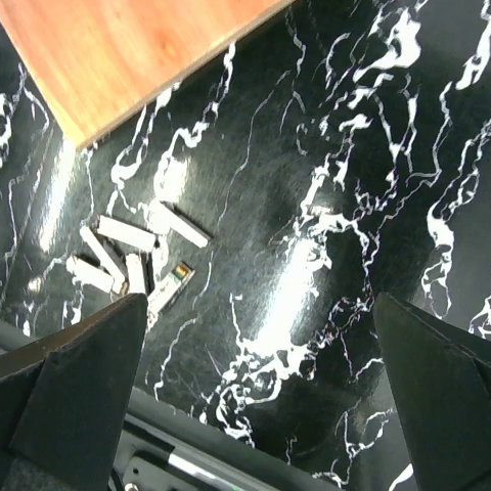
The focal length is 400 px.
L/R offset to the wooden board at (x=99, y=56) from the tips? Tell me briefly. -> 5.1 inches to the left.
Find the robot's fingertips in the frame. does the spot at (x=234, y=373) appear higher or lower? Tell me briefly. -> In the frame, the spot at (x=234, y=373) appears lower than the robot's fingertips.
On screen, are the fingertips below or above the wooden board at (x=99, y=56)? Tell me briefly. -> The fingertips appear below the wooden board at (x=99, y=56) in the image.
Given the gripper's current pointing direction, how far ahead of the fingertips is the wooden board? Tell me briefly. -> Estimated 9.7 inches.
